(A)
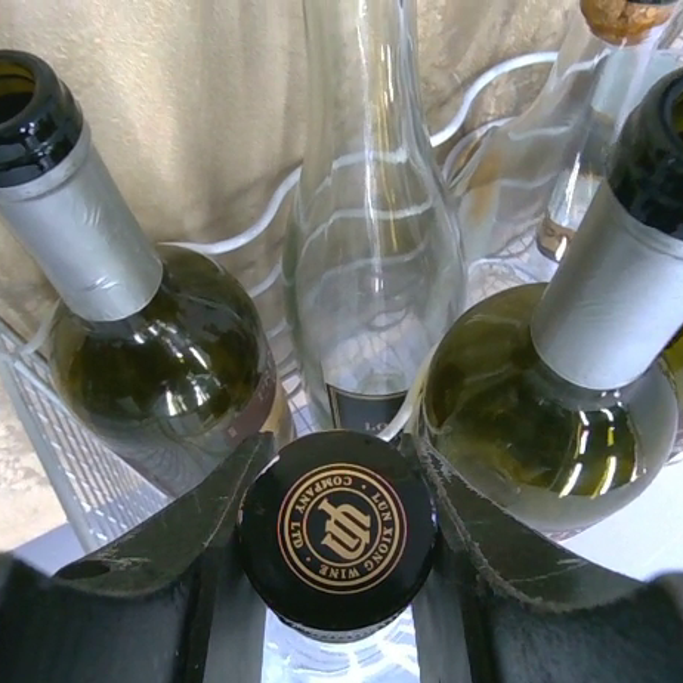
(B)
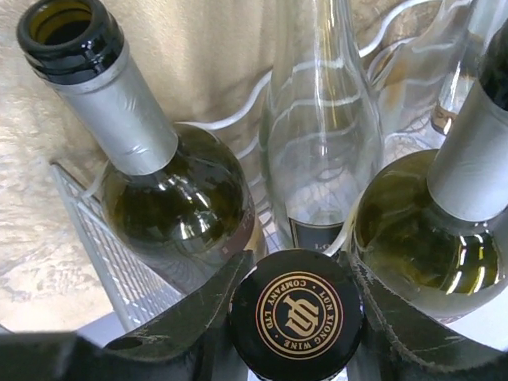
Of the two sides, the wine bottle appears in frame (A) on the left.
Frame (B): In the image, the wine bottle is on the left.
